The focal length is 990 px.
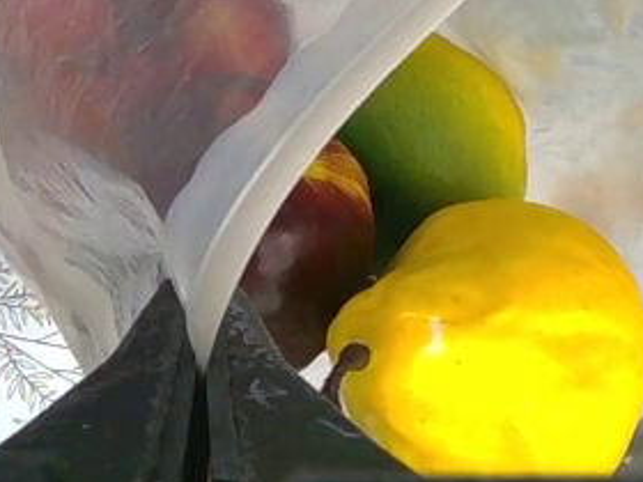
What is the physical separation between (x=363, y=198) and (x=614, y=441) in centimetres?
7.2

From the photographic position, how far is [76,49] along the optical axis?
0.532 feet

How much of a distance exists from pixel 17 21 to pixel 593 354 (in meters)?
0.132

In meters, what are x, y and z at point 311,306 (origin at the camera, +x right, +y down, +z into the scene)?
(-0.003, 0.013, 0.207)

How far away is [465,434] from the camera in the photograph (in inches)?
7.82

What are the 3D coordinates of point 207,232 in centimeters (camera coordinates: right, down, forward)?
(-1.4, -0.1, 11.8)

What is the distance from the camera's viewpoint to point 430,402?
195mm

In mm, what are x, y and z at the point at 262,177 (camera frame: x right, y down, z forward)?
(-7, -8, 116)

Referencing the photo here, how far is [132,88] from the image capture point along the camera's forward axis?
0.148 meters

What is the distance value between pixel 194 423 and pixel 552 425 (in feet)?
0.410

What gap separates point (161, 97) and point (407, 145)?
0.321ft

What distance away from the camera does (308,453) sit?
8.5 cm

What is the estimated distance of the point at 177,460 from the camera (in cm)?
8.5

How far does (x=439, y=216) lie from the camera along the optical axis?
217 mm

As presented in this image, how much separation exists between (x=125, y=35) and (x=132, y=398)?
2.93 inches

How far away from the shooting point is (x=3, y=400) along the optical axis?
1.163 ft

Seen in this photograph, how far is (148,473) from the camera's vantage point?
7.7 centimetres
